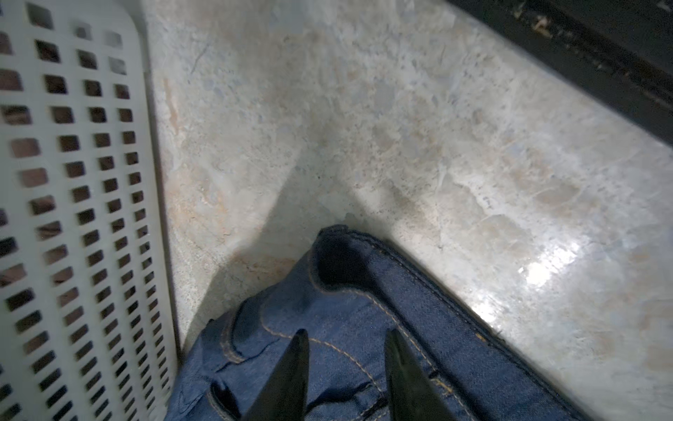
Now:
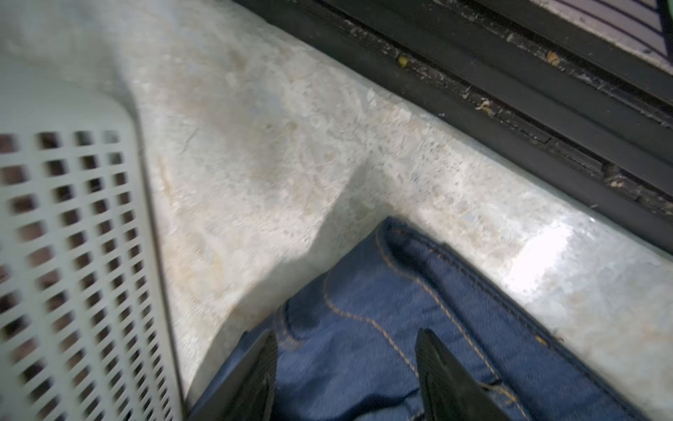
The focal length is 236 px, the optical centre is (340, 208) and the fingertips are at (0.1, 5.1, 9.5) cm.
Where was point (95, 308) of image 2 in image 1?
[92, 247]
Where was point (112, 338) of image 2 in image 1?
[109, 283]
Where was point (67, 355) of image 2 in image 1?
[60, 289]
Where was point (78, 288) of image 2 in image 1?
[74, 221]
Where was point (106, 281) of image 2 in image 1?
[105, 221]
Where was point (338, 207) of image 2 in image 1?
[358, 137]
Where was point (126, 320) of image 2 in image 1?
[125, 267]
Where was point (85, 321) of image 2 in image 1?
[81, 259]
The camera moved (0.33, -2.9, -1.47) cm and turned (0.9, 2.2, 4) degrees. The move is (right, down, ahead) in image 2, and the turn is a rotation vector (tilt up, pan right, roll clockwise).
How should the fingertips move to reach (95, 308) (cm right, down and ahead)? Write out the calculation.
Same point in image 1: (92, 247)
Lens distortion: small, but non-square pixels can throw off triangulation
Depth ≈ 12.1 cm
Right of the camera ≈ -12.6 cm
Down from the camera ≈ 4.8 cm
From the fingertips = (right, down, depth) - fingertips = (-12.6, 4.8, 12.1) - (0.1, 5.1, 9.5) = (-12.7, -0.3, 2.6) cm
Between the fingers? no
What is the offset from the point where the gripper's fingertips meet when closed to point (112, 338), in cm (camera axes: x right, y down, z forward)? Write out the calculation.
Same point in image 1: (109, 283)
Lens distortion: small, but non-square pixels can throw off triangulation
Depth ≈ 13.1 cm
Right of the camera ≈ -12.7 cm
Down from the camera ≈ 6.7 cm
From the fingertips = (right, down, depth) - fingertips = (-12.7, 6.7, 13.1) - (0.1, 5.1, 9.5) = (-12.8, 1.6, 3.6) cm
Between the fingers? no
